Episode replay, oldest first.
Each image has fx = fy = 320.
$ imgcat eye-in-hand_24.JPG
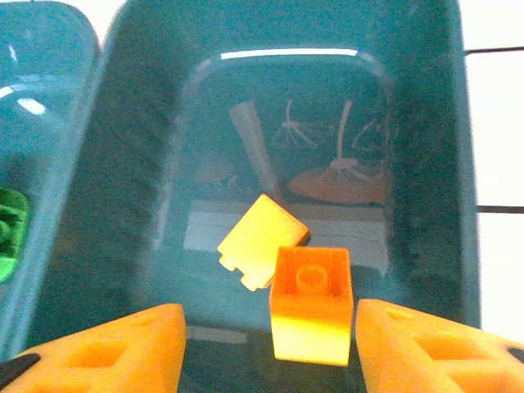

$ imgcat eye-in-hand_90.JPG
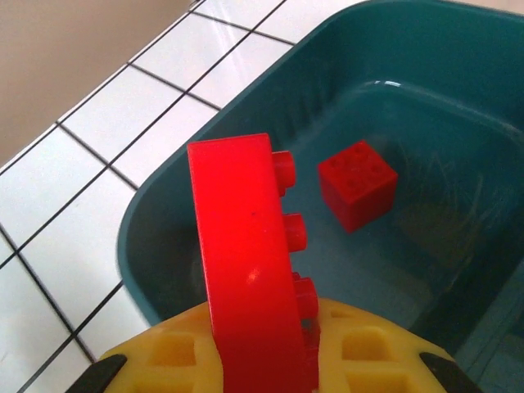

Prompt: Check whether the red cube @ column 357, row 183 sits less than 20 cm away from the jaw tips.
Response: Yes

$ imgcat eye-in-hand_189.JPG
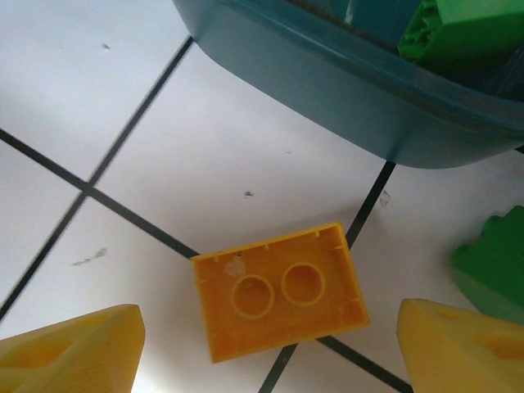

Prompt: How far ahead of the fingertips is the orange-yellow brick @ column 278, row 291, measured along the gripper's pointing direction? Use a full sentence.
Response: Counting only the direction the gripper points, the orange-yellow brick @ column 278, row 291 is ahead of the jaw tips by 0.9 cm.

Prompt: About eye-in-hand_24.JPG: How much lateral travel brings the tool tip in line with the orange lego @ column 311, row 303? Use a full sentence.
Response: With respect to the gripper tips, the lateral displacement of the orange lego @ column 311, row 303 is 1.6 cm to the right.

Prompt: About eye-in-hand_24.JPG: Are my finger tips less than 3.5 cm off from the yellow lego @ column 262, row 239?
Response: No

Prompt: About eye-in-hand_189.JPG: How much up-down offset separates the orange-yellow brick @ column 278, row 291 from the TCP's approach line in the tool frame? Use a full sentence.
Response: According to the wrist camera, the orange-yellow brick @ column 278, row 291 sits relative to the claw's center line at 0.3 cm up.

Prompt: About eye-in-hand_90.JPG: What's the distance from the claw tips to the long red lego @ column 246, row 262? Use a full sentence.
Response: Measured at the fingertips, my distance to the long red lego @ column 246, row 262 is 3.2 cm.

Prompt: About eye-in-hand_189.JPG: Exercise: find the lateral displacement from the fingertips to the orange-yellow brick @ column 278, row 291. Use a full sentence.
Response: Seen from the wrist camera, the orange-yellow brick @ column 278, row 291 is offset from the fingertips by 0.3 cm to the right.

